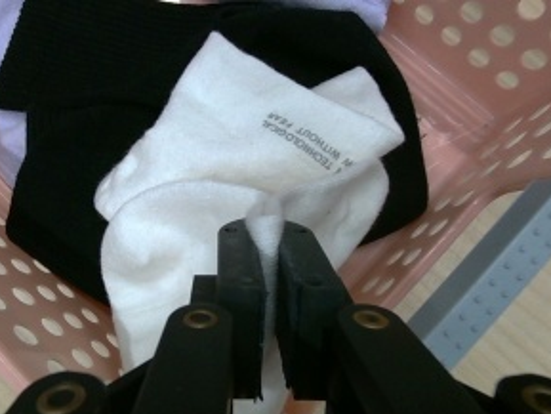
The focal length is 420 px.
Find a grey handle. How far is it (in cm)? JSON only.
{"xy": [490, 273], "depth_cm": 10.6}
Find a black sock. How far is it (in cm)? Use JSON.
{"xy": [71, 86], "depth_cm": 18.5}
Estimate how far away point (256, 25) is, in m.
0.168
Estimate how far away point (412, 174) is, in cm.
17.8
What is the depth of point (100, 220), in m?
0.169
